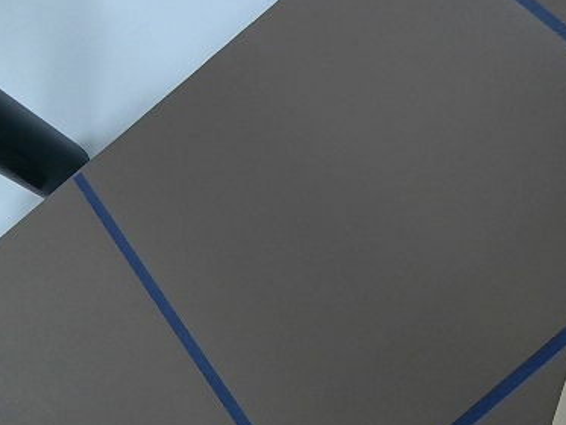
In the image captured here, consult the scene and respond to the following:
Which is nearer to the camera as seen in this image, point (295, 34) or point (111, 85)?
point (295, 34)

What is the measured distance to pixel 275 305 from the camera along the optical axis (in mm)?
576

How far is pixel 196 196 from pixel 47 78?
355mm

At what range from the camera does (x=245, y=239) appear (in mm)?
606

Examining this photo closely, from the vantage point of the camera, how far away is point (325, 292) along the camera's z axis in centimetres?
56.6

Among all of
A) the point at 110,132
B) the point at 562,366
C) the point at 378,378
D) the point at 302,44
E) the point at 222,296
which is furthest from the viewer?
the point at 110,132

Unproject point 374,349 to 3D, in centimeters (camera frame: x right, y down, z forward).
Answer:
(7.0, 10.6, 53.7)

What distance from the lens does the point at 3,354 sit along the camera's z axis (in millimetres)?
646

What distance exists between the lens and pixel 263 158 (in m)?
0.628

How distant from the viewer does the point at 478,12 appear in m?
0.606

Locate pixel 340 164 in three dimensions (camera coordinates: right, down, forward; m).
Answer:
(0.049, -0.041, 0.600)

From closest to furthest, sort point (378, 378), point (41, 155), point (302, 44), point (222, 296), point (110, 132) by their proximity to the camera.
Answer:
point (378, 378), point (222, 296), point (302, 44), point (41, 155), point (110, 132)

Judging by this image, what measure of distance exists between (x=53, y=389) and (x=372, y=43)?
1.346 feet

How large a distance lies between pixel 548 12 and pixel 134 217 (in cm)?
40.1

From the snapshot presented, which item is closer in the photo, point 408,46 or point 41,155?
point 408,46

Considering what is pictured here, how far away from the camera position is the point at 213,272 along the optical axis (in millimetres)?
605

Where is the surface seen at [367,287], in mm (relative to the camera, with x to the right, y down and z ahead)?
(67, 60, 555)

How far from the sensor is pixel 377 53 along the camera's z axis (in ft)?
2.053

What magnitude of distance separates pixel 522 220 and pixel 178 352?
298 millimetres

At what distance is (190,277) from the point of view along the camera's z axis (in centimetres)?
61.1

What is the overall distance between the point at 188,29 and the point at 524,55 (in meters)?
0.412

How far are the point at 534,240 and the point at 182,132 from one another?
0.330 meters

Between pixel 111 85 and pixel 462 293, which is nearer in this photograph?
pixel 462 293
